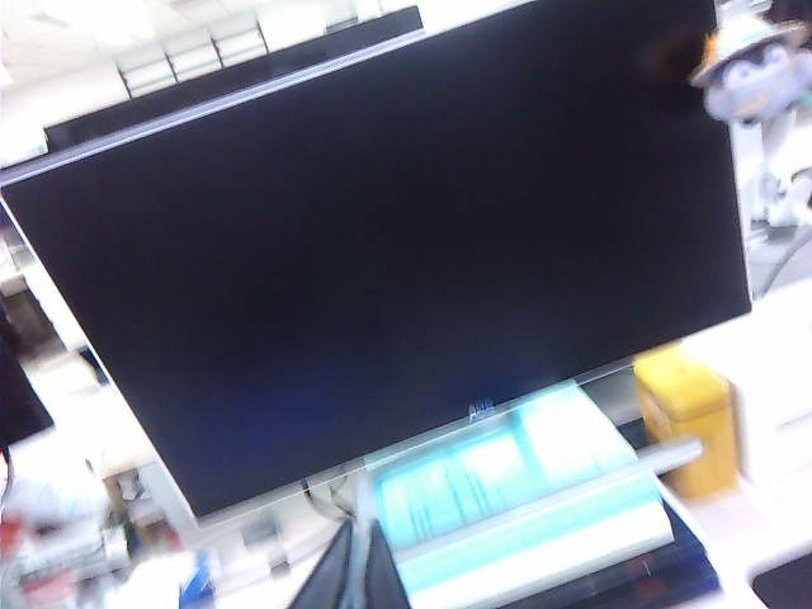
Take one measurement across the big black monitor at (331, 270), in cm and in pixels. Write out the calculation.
Physical size ≈ 51.7 cm
Edge pixels: (97, 353), (728, 132)
Size in the image = √((728 − 97)² + (353 − 132)²) = 669 px
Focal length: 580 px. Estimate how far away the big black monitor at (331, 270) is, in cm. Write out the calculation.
Distance from the camera = focal length × physical size ÷ size in the image = 580 × 51.7 ÷ 669 = 44.8 cm
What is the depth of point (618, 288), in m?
0.501
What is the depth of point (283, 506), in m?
0.728
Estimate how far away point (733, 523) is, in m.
0.544
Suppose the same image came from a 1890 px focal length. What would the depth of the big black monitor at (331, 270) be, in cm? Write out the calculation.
Distance from the camera = focal length × physical size ÷ size in the image = 1890 × 51.7 ÷ 669 = 146.1 cm
